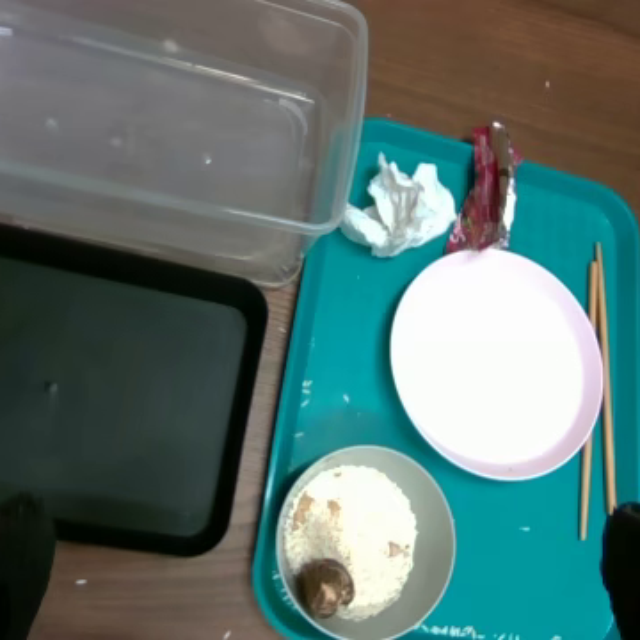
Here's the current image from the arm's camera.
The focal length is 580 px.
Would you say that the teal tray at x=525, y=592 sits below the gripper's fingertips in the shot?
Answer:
Yes.
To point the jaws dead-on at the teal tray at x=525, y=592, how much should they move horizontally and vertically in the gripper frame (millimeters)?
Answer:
Shift 146 mm right and 299 mm down.
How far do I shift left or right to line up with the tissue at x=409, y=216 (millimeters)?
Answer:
Maybe 62 mm right.
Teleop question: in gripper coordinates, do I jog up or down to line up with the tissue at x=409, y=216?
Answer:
You'd move down.
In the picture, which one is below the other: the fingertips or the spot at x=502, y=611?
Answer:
The spot at x=502, y=611 appears below the fingertips in the picture.
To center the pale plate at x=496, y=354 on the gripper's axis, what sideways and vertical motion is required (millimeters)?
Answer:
Move 137 mm right and 162 mm down.
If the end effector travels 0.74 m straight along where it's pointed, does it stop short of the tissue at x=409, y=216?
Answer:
No.
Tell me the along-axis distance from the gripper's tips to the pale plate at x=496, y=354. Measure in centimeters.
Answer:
34.6 cm.
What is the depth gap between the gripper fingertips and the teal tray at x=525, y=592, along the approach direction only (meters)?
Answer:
0.226 m ahead.
